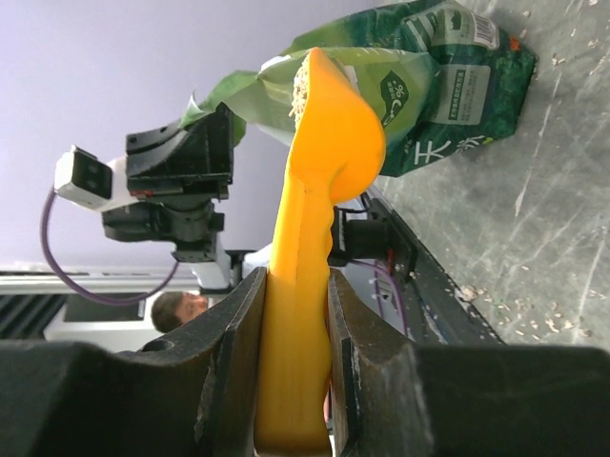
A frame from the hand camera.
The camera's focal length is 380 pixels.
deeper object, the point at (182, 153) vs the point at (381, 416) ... The point at (182, 153)
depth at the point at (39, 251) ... 84.6cm
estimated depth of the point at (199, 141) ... 34.7cm
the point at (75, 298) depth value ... 100.4cm
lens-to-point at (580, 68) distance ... 24.2cm
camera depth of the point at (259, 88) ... 27.5cm
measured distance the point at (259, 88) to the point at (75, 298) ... 99.1cm
